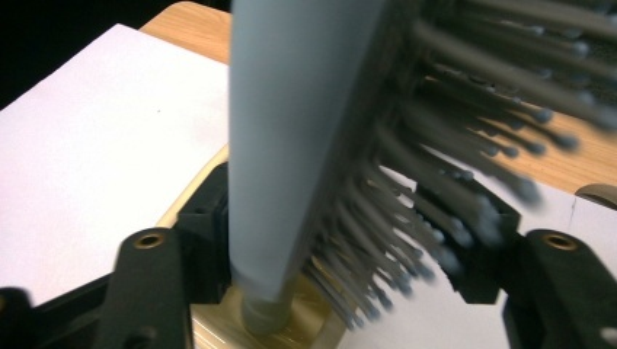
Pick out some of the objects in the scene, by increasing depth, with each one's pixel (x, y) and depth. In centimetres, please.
white paper sheet: [435, 317]; 19.3 cm
white paper sheet: [92, 157]; 29.1 cm

